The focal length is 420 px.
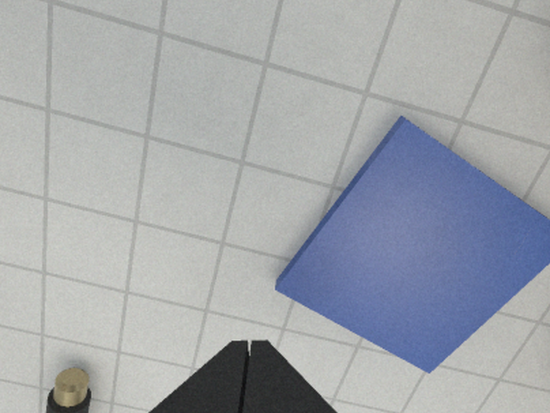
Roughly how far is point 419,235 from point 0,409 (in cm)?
23.1

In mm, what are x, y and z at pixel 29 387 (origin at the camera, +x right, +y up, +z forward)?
(-126, -93, 212)

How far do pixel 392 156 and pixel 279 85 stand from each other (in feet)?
0.154

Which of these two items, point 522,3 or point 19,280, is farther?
point 19,280

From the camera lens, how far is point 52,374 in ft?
0.681

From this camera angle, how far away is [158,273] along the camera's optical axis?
0.594 feet

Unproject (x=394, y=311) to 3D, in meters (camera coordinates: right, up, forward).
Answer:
(0.051, -0.045, 0.175)

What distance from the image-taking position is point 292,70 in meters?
0.146

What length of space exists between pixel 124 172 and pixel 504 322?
175 millimetres

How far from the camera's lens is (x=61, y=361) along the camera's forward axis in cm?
20.4

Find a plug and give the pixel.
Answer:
[67,410]

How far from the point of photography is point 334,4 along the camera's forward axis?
0.450 ft

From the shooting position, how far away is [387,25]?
13.9 centimetres

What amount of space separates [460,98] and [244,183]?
0.083 m

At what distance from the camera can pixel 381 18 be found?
0.138m

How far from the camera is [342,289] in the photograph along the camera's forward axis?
172 millimetres

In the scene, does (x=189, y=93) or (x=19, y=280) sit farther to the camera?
(x=19, y=280)

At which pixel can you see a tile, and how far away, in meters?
[419, 250], 0.163 meters
